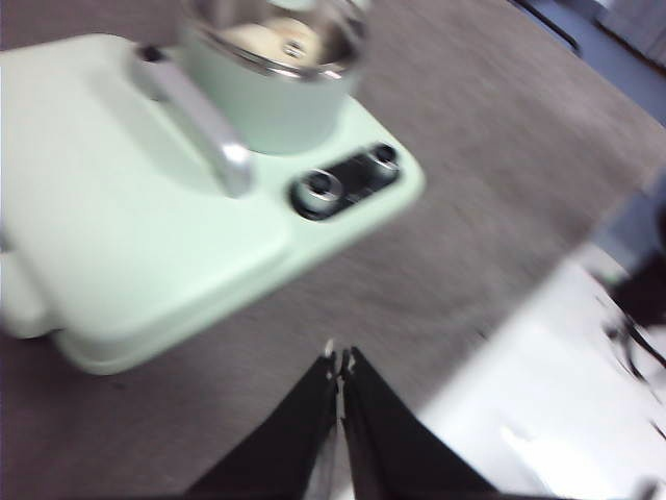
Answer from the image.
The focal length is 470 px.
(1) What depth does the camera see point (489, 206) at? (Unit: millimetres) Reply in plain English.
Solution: About 565 mm from the camera.
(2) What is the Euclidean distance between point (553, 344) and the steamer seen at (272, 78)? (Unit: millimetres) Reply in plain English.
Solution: ~362 mm
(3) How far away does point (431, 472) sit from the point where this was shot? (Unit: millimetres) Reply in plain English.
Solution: 70 mm from the camera.
